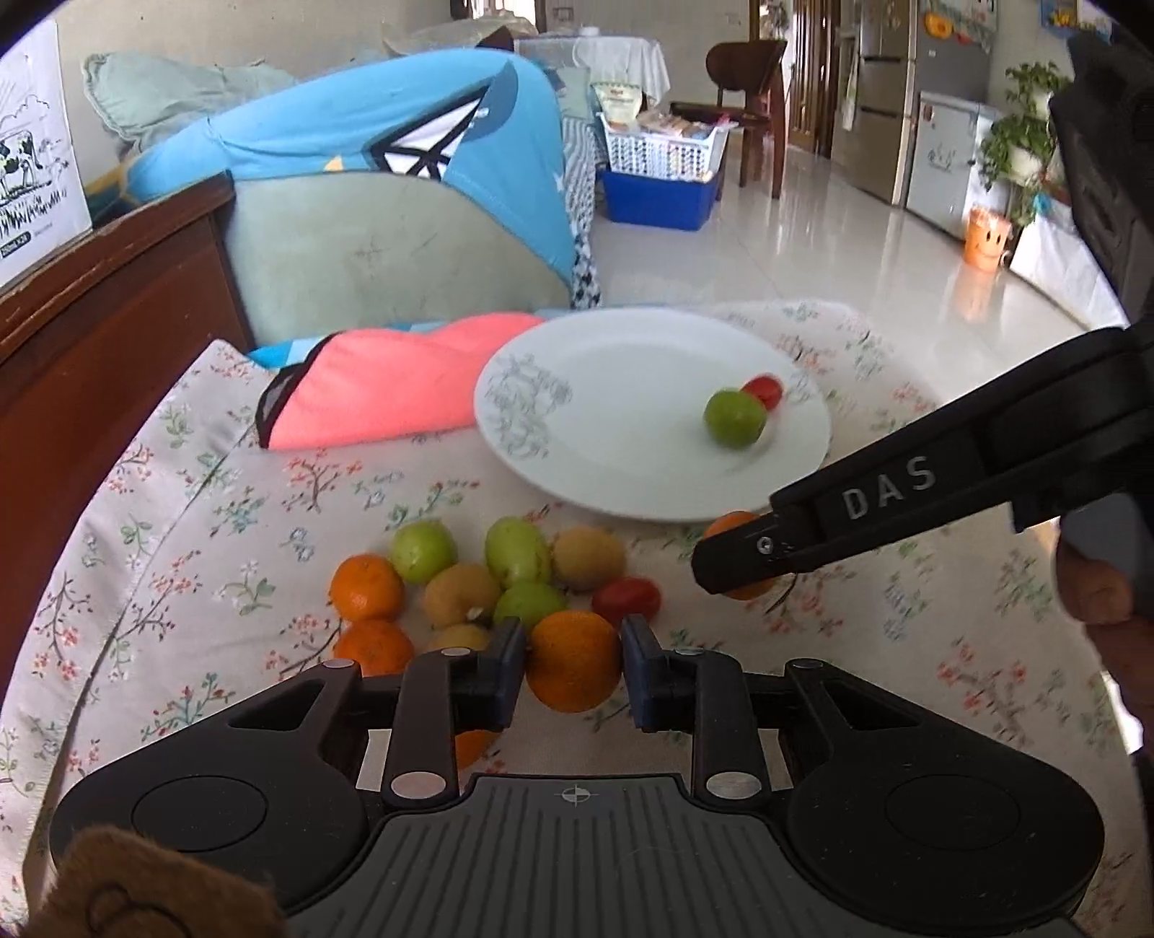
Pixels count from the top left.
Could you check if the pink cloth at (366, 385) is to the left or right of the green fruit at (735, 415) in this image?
Left
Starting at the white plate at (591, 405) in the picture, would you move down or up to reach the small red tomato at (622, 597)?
Down
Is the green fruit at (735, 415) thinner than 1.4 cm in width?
No
